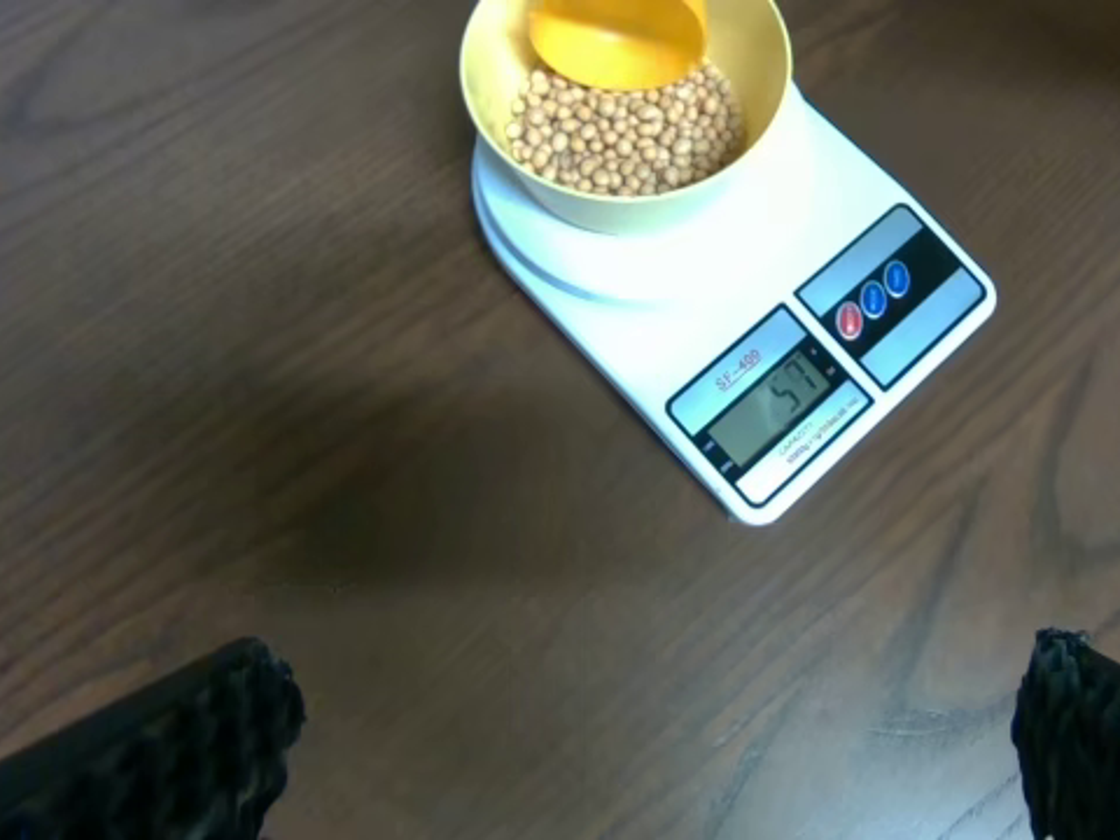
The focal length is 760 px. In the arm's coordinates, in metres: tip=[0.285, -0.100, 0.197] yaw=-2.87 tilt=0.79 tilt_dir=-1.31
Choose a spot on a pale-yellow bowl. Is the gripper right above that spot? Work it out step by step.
Pale-yellow bowl: pixel (628, 106)
Going straight down, the gripper lands at: (651, 685)
Offset right in the image ≈ -0.012 m
Offset up in the image ≈ 0.219 m
Image right, in the arm's axes = (cos(yaw), sin(yaw)) = (cos(-2.87), sin(-2.87)) = (-0.963, -0.268)
Image up, in the arm's axes = (-sin(yaw), cos(yaw)) = (0.268, -0.963)
Move = offset right × image right + offset up × image up = -0.012 × (-0.963, -0.268) + 0.219 × (0.268, -0.963) = (0.070, -0.208) m
Goal = tip + move = (0.285, -0.100) + (0.070, -0.208) = (0.355, -0.308) m
Distance to move = √(0.070² + (-0.208)²) = 0.219 m
Lined up (within 0.02 m)? 0.219 ≥ 0.02, so no
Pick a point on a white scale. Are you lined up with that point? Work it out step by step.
White scale: pixel (773, 351)
Going straight down, the gripper lands at: (651, 685)
Offset right in the image ≈ 0.048 m
Offset up in the image ≈ 0.128 m
Image right, in the arm's axes = (cos(yaw), sin(yaw)) = (cos(-2.87), sin(-2.87)) = (-0.963, -0.268)
Image up, in the arm's axes = (-sin(yaw), cos(yaw)) = (0.268, -0.963)
Move = offset right × image right + offset up × image up = 0.048 × (-0.963, -0.268) + 0.128 × (0.268, -0.963) = (-0.012, -0.136) m
Goal = tip + move = (0.285, -0.100) + (-0.012, -0.136) = (0.273, -0.236) m
Distance to move = √((-0.012)² + (-0.136)²) = 0.137 m
Lined up (within 0.02 m)? 0.137 ≥ 0.02, so no
